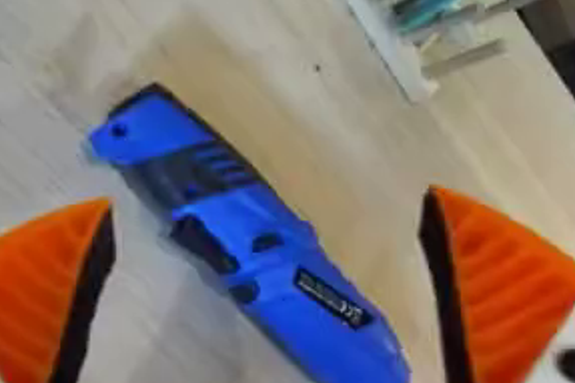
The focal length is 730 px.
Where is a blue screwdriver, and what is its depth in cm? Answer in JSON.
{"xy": [247, 253], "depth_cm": 32.5}
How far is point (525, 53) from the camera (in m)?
0.529
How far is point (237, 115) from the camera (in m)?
0.379
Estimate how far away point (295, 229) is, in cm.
33.7
